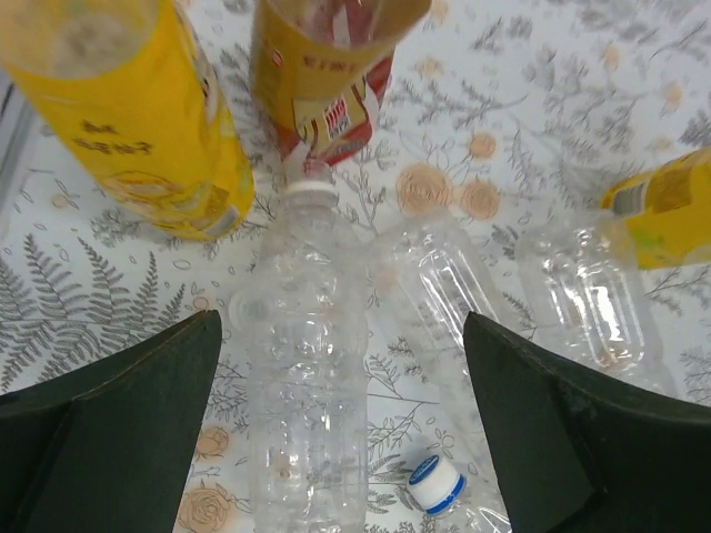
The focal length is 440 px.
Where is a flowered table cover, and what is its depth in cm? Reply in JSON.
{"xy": [524, 104], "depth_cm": 31.5}
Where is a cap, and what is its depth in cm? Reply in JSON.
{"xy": [436, 483], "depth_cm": 24.9}
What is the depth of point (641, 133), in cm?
32.6
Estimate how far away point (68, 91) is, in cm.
11.1
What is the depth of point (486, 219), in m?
0.301
